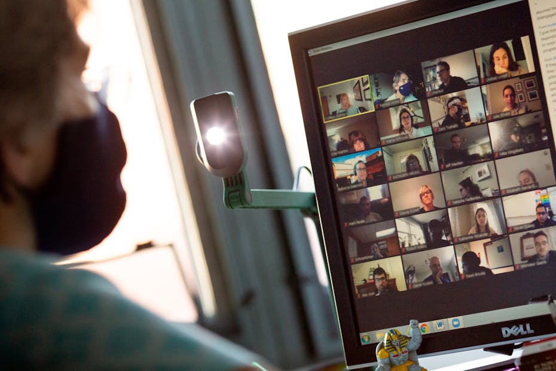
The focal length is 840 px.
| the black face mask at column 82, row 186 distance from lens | 76.0 cm |
